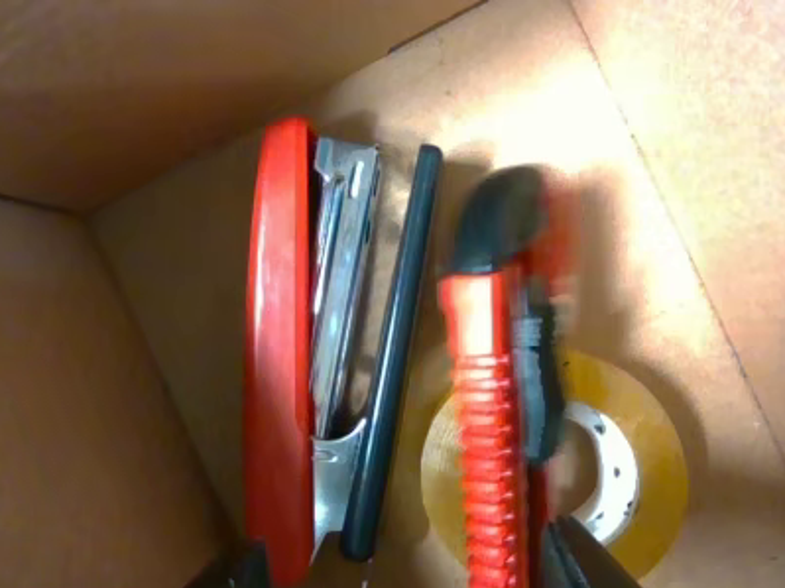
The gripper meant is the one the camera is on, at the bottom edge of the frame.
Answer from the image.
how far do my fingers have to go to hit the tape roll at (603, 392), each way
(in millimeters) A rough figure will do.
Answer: Right 46 mm, up 6 mm, forward 49 mm
